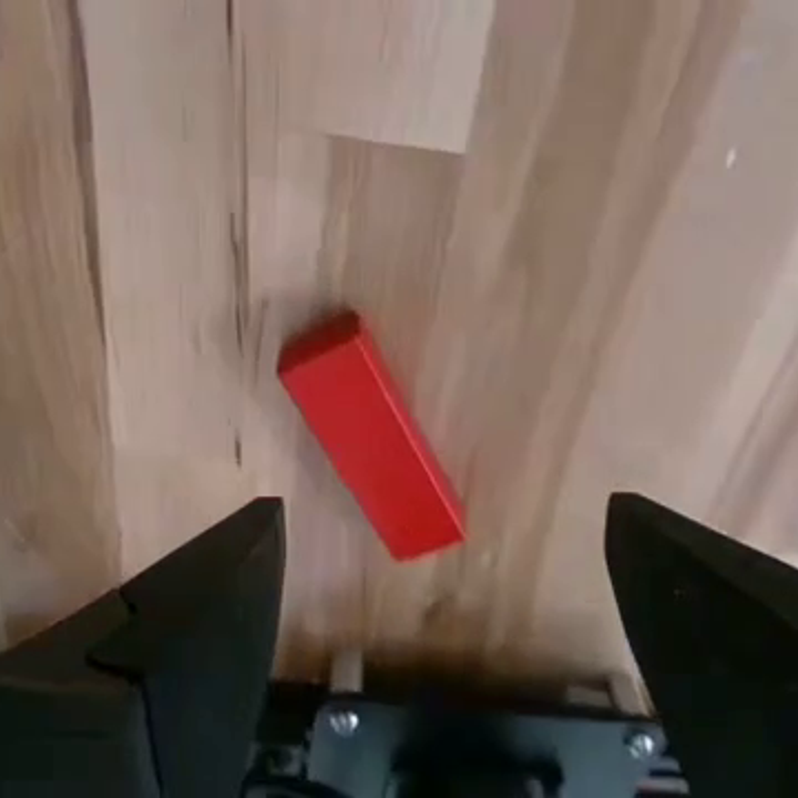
What's the distance between the gripper's fingertips and the red bar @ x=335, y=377? No need to be exact. Don't use digits. eighty-eight millimetres
